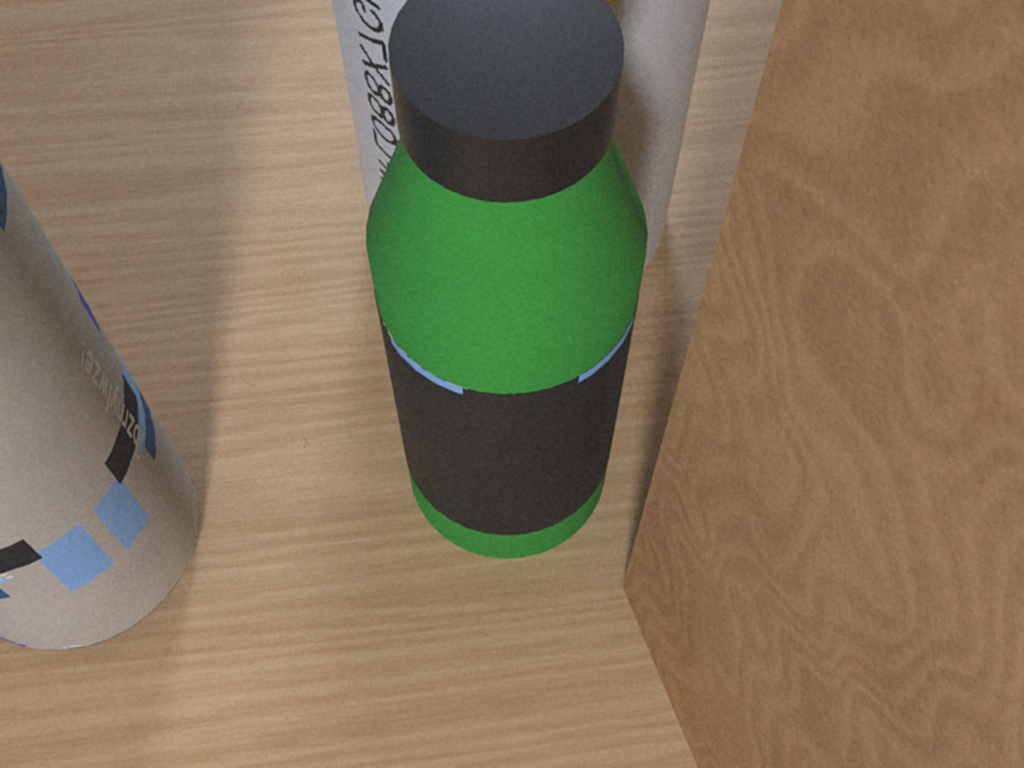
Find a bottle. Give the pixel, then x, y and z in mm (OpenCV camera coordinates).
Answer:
(506, 264), at (-1, -17, 168)

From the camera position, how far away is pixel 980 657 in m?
0.110

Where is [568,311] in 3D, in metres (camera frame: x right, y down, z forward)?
(0.008, -0.011, 0.177)

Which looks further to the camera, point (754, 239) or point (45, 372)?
point (45, 372)

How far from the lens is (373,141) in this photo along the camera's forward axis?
0.813 feet

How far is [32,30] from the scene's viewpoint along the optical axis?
33.2 centimetres

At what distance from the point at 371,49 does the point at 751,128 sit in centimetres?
11.3

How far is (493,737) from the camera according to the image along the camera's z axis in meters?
0.246

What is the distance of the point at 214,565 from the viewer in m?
0.263

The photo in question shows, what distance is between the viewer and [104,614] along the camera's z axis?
240 millimetres

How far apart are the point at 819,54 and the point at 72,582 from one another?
172mm

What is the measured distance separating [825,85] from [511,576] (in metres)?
0.173

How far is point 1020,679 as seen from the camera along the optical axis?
0.104 m

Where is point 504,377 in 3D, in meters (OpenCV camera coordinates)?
(-0.001, -0.001, 0.187)

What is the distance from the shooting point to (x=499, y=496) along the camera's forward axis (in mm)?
231

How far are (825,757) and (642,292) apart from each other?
0.495 ft

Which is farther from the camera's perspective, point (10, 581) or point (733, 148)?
point (733, 148)

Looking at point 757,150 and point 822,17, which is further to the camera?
point 757,150
